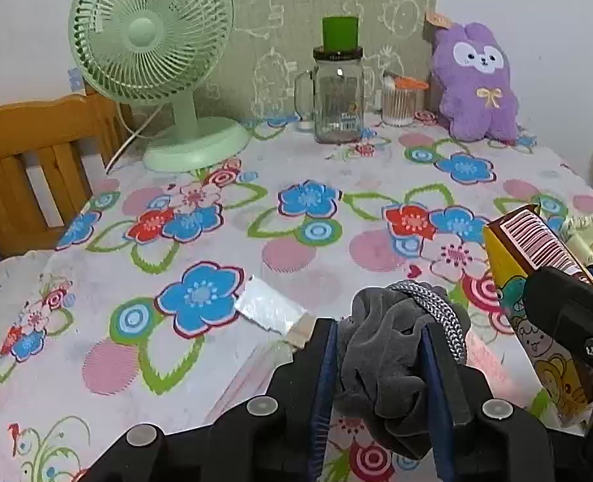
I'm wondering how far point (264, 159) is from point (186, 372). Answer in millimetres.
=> 345 mm
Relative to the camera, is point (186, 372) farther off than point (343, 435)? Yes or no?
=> Yes
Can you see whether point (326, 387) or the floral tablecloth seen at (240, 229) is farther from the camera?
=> The floral tablecloth seen at (240, 229)
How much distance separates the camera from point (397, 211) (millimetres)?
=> 427 mm
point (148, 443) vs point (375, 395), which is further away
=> Point (375, 395)
